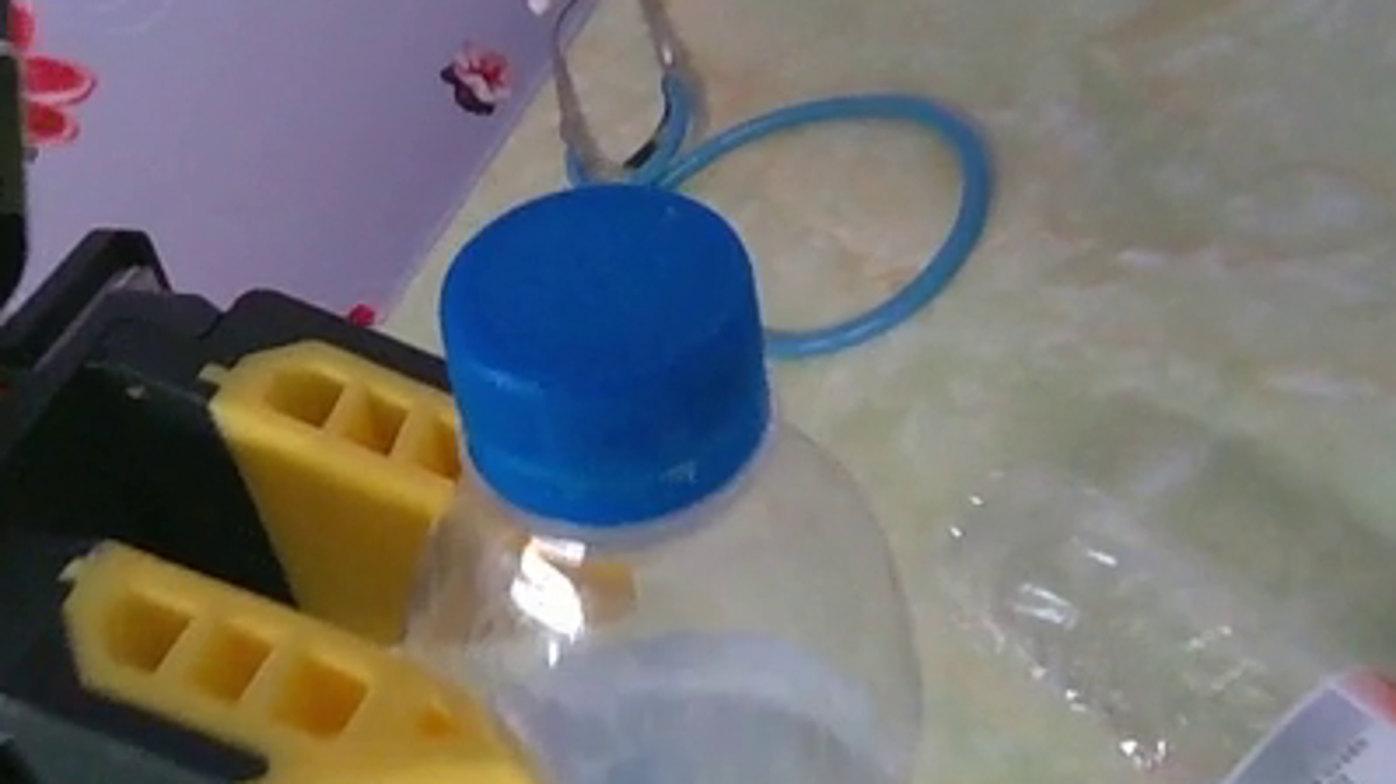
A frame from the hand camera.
Question: Going from the blue-capped bottle @ column 656, row 575 to the blue cap @ column 600, row 306, what are the camera-frame left/right, up/down and forward/back distances?
A: left 0.6cm, up 2.5cm, back 1.1cm B: left 0.6cm, down 2.5cm, back 1.1cm
Answer: A

Question: Would the gripper, opening to 4cm, be too small for the blue cap @ column 600, row 306?
A: No B: Yes
Answer: A

